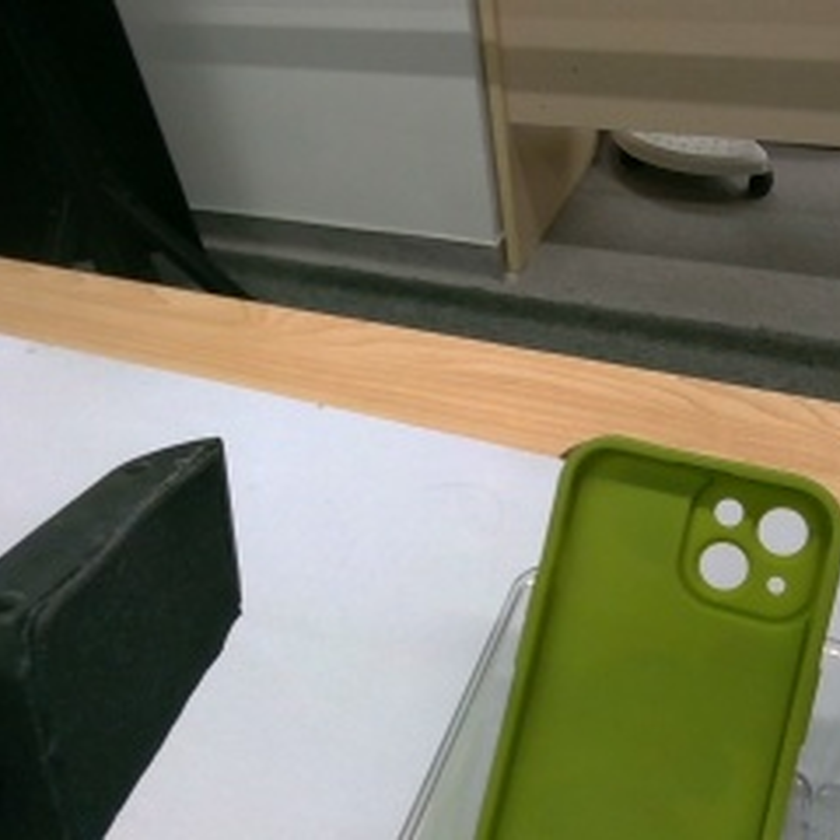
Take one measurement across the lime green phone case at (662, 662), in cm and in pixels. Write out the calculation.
True span ≈ 7.4 cm
Opposite edges: (527, 631), (810, 696)
Span in pixels = √((810 - 527)² + (696 - 631)²) = 290 px
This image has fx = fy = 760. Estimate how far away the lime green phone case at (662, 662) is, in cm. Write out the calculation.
Distance from the camera = focal length · true span / span in pixels = 760 · 7.4 / 290 = 19.4 cm
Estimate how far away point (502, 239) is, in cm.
157.1
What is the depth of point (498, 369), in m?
0.440
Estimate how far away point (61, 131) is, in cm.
133.4
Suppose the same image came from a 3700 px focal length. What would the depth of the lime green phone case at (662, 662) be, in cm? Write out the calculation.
Distance from the camera = focal length · true span / span in pixels = 3700 · 7.4 / 290 = 94.4 cm
